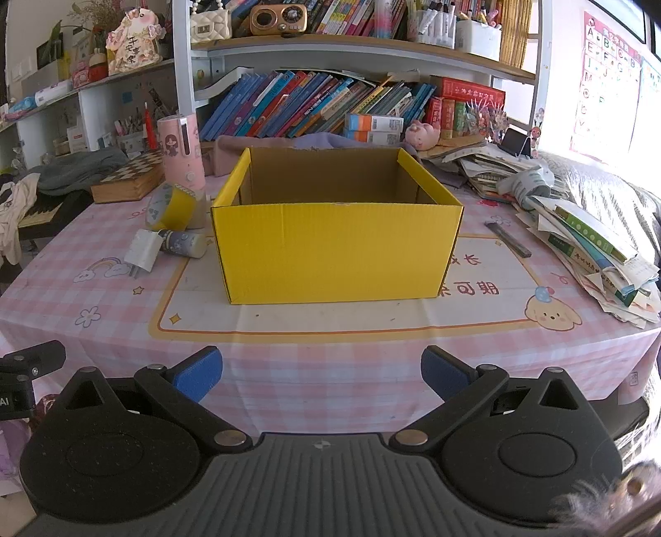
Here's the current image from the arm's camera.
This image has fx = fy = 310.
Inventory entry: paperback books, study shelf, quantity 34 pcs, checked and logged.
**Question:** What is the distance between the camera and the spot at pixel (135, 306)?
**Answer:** 0.327 metres

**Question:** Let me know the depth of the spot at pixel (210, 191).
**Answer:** 0.594 metres

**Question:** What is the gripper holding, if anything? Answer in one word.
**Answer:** Nothing

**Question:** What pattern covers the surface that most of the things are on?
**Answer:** Pink and white checks

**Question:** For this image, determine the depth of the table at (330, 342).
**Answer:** 0.299 metres

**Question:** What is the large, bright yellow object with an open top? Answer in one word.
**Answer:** Box

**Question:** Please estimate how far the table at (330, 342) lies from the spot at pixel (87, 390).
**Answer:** 0.249 metres

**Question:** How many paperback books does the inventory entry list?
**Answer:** The entry lists 34 paperback books.

